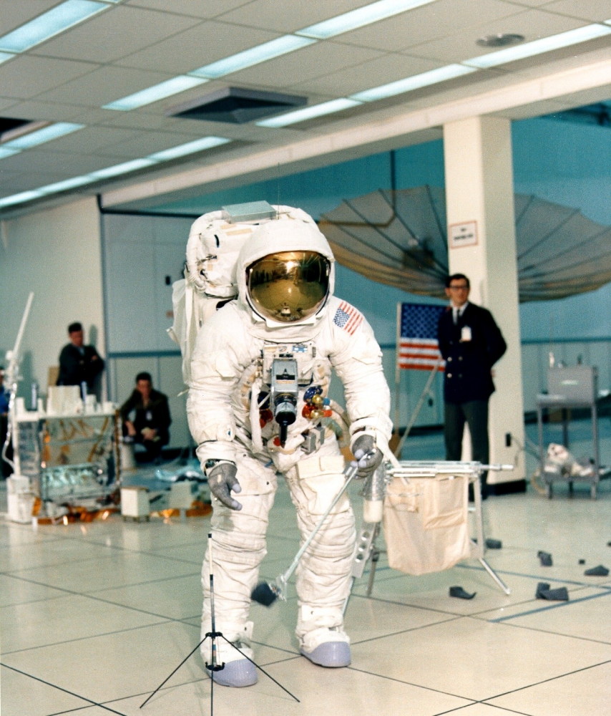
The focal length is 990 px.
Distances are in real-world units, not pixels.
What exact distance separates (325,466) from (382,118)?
5084mm

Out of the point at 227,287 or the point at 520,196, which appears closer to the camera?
the point at 227,287

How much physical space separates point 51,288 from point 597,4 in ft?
27.5

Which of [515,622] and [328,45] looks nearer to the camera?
[515,622]

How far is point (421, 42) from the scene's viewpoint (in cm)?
611

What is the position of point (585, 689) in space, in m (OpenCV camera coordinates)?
(0.88, 1.04, 3.12)

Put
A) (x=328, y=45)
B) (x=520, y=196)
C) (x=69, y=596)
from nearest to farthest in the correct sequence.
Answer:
(x=69, y=596) < (x=328, y=45) < (x=520, y=196)

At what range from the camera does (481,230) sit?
25.1ft

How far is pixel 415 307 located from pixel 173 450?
3.97 metres

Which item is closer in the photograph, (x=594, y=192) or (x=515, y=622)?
(x=515, y=622)

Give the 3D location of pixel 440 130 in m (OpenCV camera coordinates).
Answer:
(1.09, -1.84, 8.00)

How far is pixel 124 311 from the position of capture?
1165 cm

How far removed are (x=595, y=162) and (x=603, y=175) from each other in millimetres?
301

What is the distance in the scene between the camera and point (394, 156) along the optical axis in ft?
40.0

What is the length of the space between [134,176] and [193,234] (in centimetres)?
684

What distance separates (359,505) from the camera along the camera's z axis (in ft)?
18.4

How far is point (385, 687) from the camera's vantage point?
3234mm

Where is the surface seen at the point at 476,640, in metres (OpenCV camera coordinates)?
(0.65, 1.07, 3.76)

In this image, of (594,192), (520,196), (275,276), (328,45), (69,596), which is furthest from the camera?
(594,192)

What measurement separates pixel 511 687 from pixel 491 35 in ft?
13.7

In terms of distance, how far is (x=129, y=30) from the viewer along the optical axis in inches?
226

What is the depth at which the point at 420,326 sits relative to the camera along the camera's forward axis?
825cm

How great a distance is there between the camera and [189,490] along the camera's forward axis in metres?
7.24
